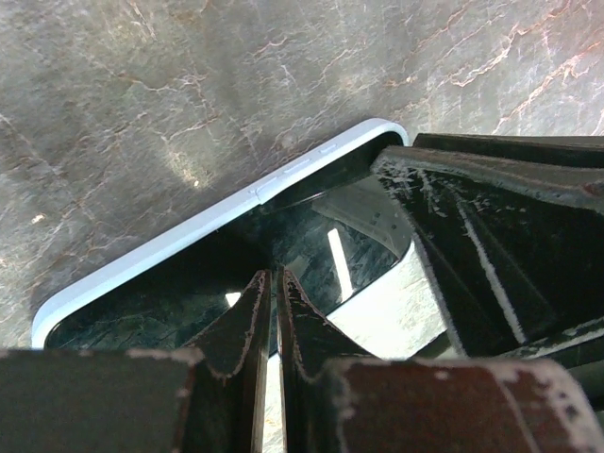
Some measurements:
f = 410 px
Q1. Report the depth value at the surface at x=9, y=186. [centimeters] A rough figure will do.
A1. 10

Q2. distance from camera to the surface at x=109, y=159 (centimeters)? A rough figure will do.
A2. 11

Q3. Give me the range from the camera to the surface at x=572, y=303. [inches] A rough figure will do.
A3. 4

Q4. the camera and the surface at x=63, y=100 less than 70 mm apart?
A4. no

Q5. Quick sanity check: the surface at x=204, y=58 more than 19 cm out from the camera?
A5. no

